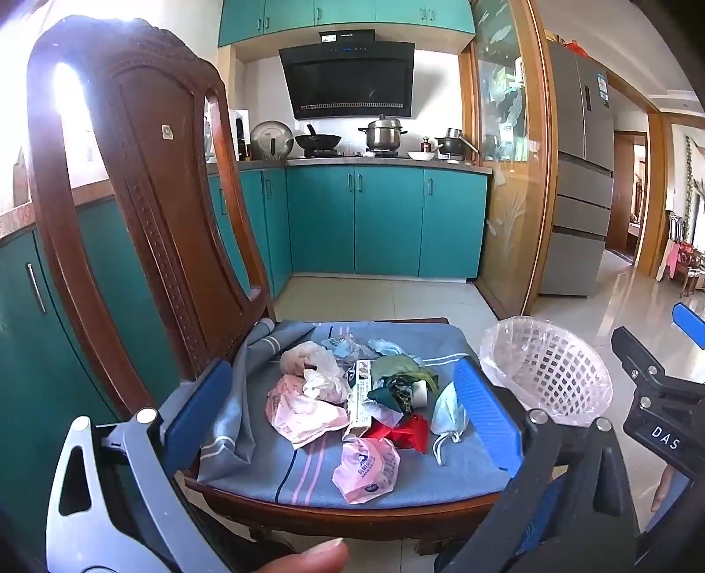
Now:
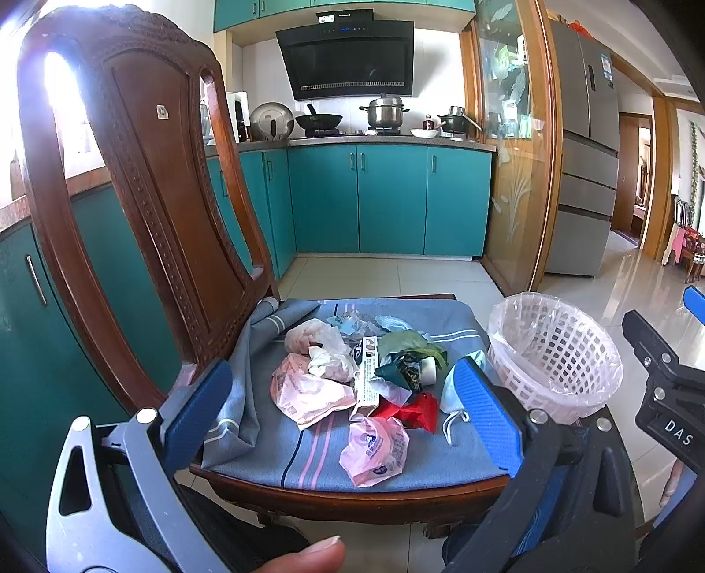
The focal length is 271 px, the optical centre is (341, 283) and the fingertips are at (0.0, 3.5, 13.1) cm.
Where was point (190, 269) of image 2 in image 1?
[189, 288]
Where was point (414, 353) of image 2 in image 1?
[406, 377]
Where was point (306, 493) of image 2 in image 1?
[299, 509]
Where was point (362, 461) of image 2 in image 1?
[354, 479]
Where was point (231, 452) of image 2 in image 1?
[226, 467]
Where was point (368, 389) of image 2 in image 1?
[361, 411]
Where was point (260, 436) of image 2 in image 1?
[255, 454]
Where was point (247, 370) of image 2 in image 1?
[244, 390]
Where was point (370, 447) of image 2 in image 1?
[362, 466]
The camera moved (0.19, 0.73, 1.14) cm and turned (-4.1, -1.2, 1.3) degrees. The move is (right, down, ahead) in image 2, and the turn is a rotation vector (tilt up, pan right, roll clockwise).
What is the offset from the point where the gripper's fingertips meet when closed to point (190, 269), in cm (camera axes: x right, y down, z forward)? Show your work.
Match in image 1: (189, 288)
Lens distortion: too large to triangulate
Depth by eye: about 30.8 cm
Right of the camera: about -19.4 cm
Down from the camera: about -1.8 cm
From the fingertips = (right, down, depth) - fingertips = (-19.4, -1.8, 30.8) - (0.0, 3.5, 13.1) = (-19.4, -5.3, 17.7) cm
Is that point where the fingertips would close? no
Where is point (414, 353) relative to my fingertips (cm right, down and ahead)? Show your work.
Match in image 1: (406, 377)
Lens distortion: small
With the camera's turn undone = (406, 377) rotated by (4.1, 1.2, -1.3) degrees = (412, 355)
Disparity in x = 412 - 414 = -2 px, too small to triangulate
Depth by eye: about 33.9 cm
Right of the camera: about 9.7 cm
Down from the camera: about 9.1 cm
From the fingertips = (right, down, depth) - fingertips = (9.7, 9.1, 33.9) - (0.0, 3.5, 13.1) = (9.7, 5.6, 20.8) cm
Is that point where the fingertips would close? no
